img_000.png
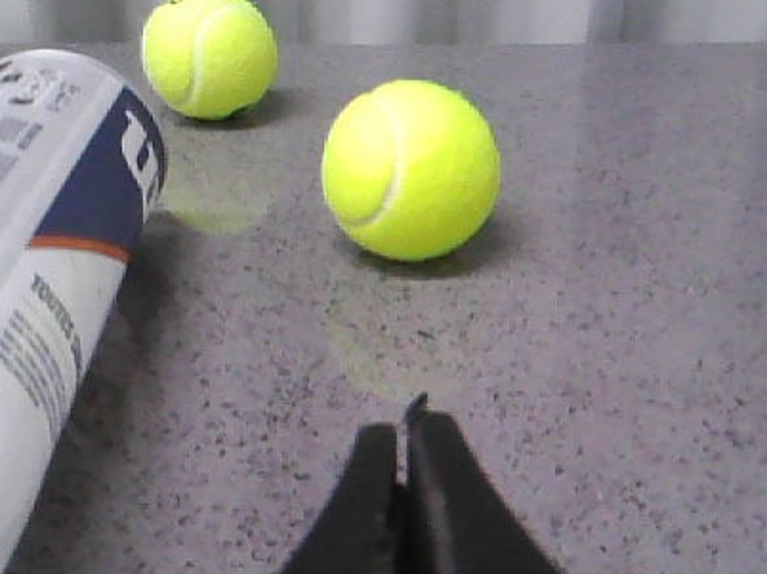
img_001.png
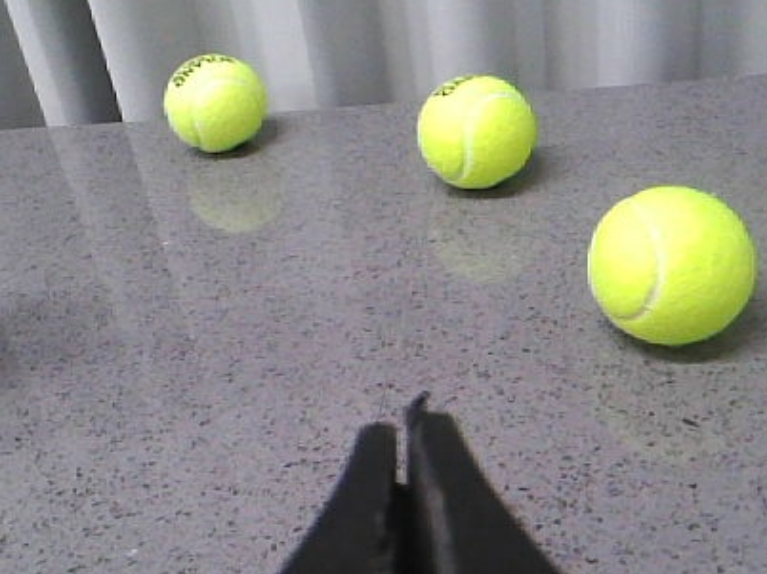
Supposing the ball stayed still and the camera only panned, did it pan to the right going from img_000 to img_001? No
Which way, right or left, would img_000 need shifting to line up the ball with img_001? Right
